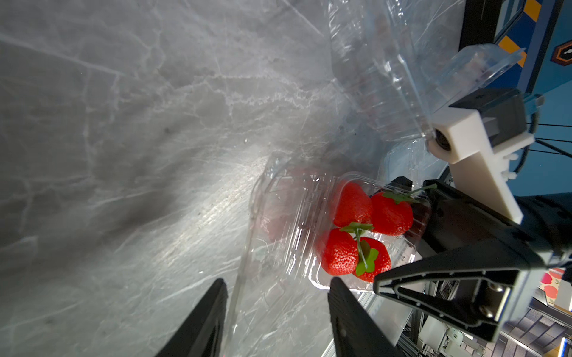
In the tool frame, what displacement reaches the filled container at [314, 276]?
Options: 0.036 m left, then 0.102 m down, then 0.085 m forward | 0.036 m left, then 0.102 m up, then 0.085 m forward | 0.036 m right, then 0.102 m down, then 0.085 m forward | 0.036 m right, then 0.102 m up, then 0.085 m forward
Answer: 0.036 m right, then 0.102 m down, then 0.085 m forward
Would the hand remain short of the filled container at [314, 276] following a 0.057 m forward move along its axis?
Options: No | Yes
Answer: Yes
